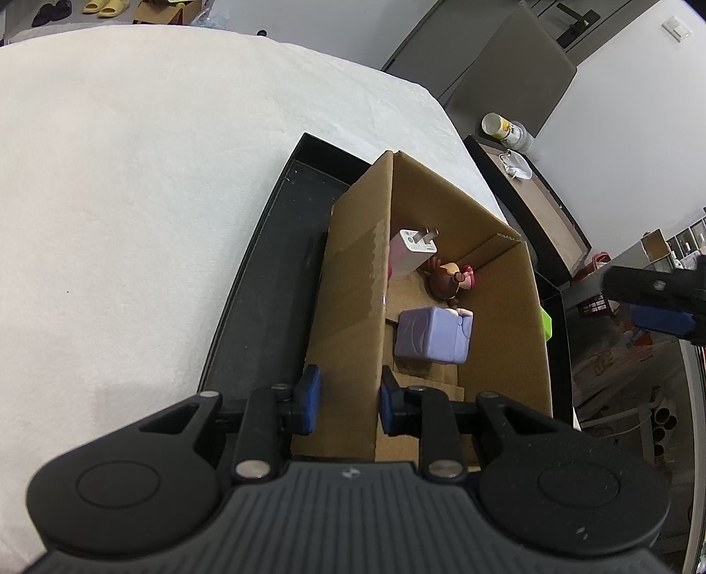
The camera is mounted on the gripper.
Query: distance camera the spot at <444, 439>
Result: 0.069 m.
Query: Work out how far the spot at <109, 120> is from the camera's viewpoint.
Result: 0.203 m.
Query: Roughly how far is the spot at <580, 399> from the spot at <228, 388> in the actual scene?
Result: 0.761 m.
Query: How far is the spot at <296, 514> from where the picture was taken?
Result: 0.048 m.
